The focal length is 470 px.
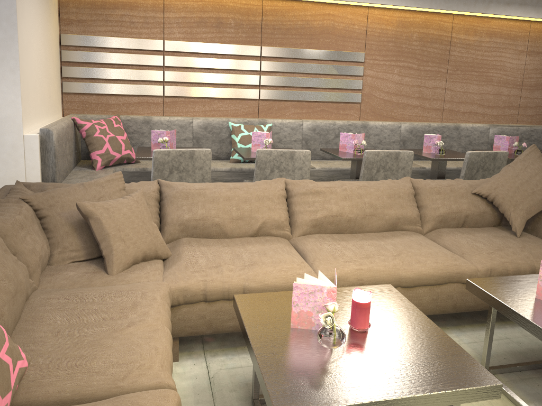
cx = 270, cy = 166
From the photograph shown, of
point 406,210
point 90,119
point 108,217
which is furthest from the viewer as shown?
point 90,119

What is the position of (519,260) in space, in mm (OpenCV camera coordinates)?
(1250, 474, 2354)

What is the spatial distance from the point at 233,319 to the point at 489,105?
14.1 ft

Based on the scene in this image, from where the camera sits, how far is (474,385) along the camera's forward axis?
4.25 feet

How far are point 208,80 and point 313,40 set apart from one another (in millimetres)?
1106

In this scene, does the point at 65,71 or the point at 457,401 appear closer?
the point at 457,401

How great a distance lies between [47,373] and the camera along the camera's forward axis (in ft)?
4.23

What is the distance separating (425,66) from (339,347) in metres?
4.08

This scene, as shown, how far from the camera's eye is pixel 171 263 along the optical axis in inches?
83.9

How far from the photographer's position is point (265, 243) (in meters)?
2.39

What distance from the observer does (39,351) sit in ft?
4.54

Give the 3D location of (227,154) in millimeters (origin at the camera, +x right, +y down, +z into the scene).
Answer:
(-410, -114, 4397)

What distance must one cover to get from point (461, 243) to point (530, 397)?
0.80m

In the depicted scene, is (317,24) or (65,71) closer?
(65,71)

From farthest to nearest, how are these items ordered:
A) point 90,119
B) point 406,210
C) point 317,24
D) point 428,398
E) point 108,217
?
point 317,24
point 90,119
point 406,210
point 108,217
point 428,398

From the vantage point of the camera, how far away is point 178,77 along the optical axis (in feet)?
14.2

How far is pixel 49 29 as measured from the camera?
3.67 m

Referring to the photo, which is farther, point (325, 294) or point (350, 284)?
point (350, 284)

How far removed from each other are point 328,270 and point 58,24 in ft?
10.8

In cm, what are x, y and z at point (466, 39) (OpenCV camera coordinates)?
(207, -135, 496)

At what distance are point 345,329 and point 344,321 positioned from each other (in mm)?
53

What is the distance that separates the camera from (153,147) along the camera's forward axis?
3.53 metres

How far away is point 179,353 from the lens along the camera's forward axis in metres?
2.09
